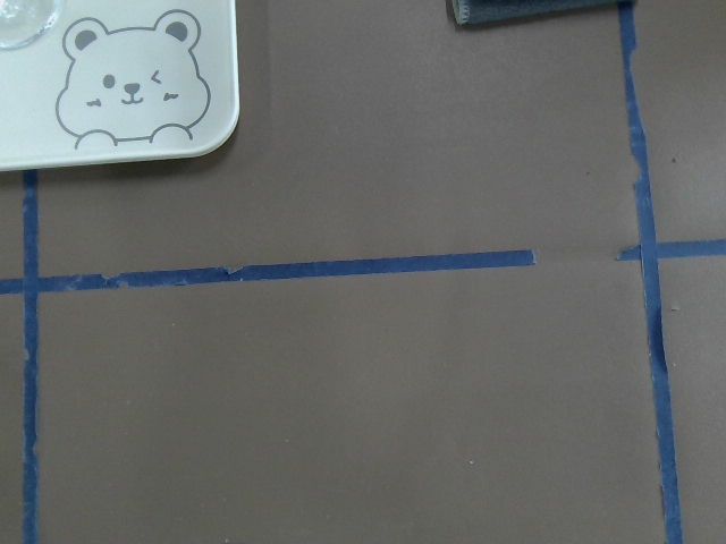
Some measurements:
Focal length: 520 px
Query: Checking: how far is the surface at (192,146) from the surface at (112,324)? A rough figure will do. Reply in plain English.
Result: Approximately 5 inches.
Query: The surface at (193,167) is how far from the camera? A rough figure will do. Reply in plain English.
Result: Roughly 14 inches.
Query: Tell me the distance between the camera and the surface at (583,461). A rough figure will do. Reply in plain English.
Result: Maybe 13 inches.
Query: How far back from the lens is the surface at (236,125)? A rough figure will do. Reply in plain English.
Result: It's 14 inches away.
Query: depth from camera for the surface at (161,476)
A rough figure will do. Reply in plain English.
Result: The depth is 13 inches.
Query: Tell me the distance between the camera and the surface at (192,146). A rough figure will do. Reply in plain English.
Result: That's 13 inches.
